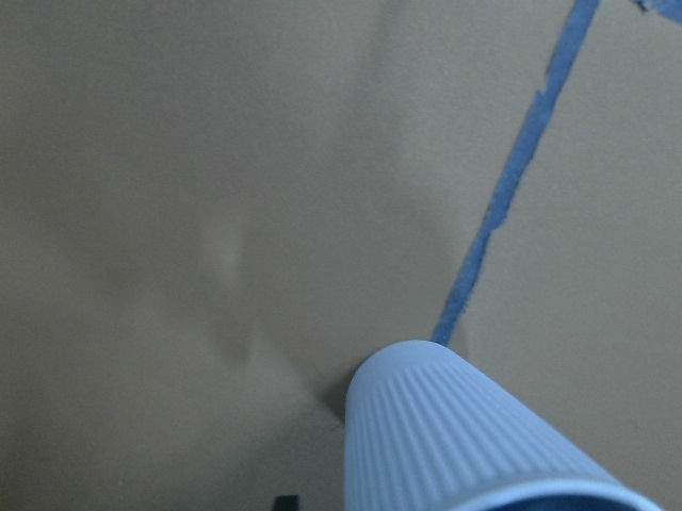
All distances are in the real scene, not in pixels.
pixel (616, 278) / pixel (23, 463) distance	25.5 centimetres.
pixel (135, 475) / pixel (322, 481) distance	7.8 centimetres.
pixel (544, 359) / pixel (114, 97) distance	19.8 centimetres.
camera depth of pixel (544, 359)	21.5 centimetres.
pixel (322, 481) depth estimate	21.6 centimetres.
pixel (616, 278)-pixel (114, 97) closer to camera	Pixel (114, 97).
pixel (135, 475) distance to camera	20.5 centimetres.
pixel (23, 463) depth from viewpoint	19.8 centimetres.
